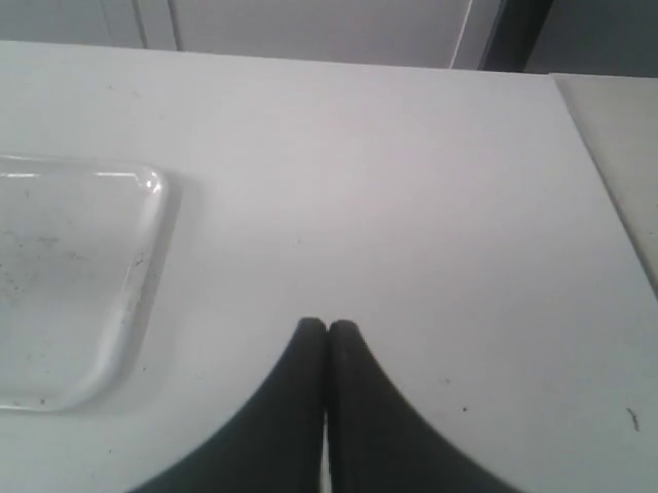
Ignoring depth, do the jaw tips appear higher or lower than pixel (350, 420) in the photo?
In the photo, the jaw tips appear higher than pixel (350, 420).
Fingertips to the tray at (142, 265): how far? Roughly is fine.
The gap is 0.26m.
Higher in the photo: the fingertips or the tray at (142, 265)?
The tray at (142, 265) is higher in the photo.
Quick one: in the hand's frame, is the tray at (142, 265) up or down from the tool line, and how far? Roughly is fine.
You'd move 0.08m down.
